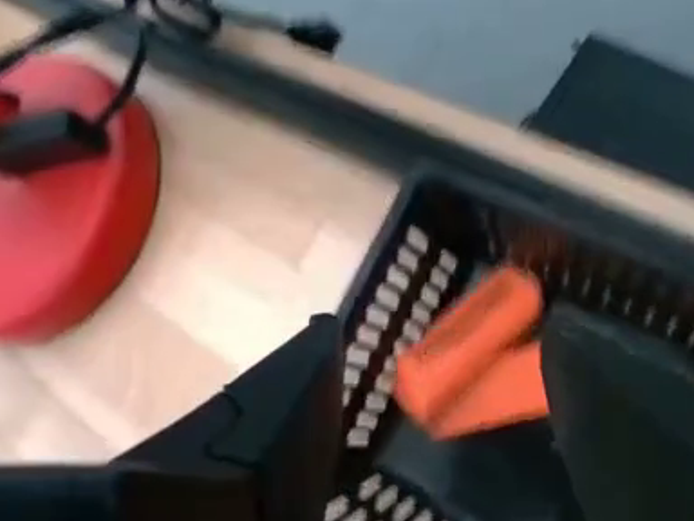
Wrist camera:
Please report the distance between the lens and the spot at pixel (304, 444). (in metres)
That's 0.075 metres.
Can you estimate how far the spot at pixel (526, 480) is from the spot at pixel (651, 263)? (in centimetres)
Approximately 8.1 centimetres.
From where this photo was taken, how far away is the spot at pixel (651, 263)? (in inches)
Roughly 5.7 inches.
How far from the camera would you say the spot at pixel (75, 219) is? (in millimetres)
Estimated at 267 millimetres.
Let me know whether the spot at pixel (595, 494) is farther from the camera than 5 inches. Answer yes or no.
No.
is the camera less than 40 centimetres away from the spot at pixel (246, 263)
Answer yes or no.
Yes.
